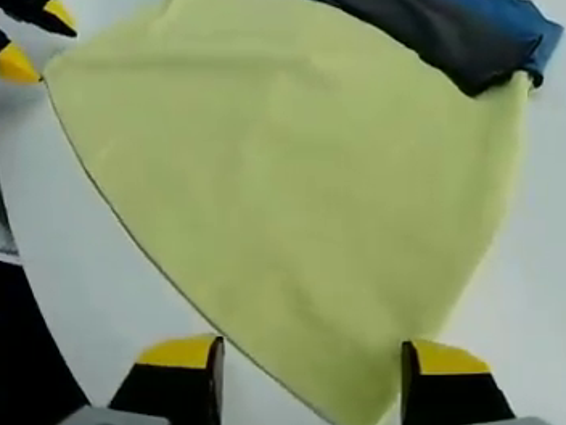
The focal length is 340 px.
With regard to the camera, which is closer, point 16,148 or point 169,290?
point 169,290

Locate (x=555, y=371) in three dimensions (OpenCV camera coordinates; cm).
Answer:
(11.7, 7.4, 10.2)

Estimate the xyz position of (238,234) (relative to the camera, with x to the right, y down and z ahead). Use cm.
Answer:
(-2.0, 1.0, 15.0)

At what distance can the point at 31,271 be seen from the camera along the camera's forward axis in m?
0.15

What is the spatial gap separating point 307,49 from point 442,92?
0.309 feet

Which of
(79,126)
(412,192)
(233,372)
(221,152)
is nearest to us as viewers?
(233,372)

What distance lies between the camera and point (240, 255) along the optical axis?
0.477 ft

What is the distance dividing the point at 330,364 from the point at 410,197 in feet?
0.27

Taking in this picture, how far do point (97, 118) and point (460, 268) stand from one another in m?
0.23

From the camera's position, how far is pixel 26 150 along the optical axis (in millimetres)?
196

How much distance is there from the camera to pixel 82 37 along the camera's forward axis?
26.5 centimetres

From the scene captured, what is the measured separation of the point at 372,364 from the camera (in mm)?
118

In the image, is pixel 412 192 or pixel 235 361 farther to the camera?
pixel 412 192

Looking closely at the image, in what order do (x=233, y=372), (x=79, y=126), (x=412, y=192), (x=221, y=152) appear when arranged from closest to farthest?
(x=233, y=372), (x=412, y=192), (x=221, y=152), (x=79, y=126)

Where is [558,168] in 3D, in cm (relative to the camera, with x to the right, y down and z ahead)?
(16.0, -2.2, 14.9)

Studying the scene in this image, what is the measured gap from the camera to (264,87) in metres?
0.20

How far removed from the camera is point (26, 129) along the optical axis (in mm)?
208

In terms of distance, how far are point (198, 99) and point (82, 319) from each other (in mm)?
141

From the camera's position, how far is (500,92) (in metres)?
0.17

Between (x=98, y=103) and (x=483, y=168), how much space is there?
0.25 meters

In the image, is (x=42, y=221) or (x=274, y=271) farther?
(x=42, y=221)

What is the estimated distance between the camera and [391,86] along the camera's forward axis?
187 millimetres

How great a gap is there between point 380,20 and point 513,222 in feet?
0.58
